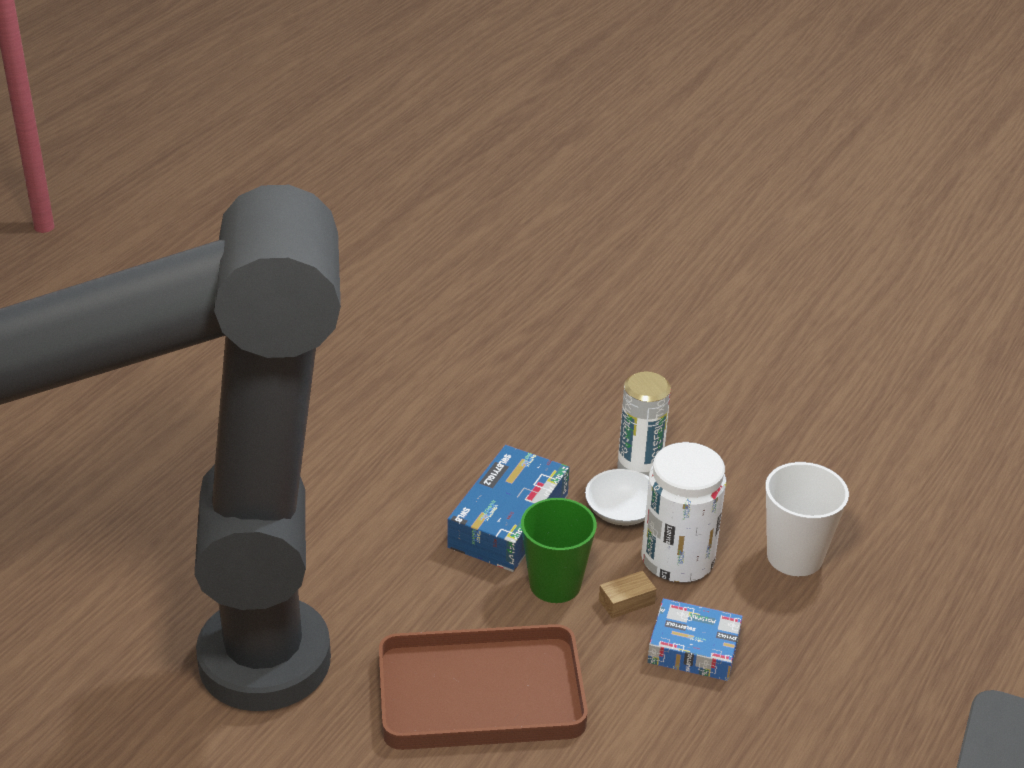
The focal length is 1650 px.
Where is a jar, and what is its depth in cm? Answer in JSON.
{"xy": [683, 512], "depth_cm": 174.3}
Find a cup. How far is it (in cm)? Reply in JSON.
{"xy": [798, 533], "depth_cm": 177.4}
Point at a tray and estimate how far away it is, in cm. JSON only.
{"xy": [481, 687], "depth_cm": 168.6}
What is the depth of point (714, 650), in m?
1.698
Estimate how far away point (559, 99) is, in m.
2.661
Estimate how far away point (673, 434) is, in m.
2.012
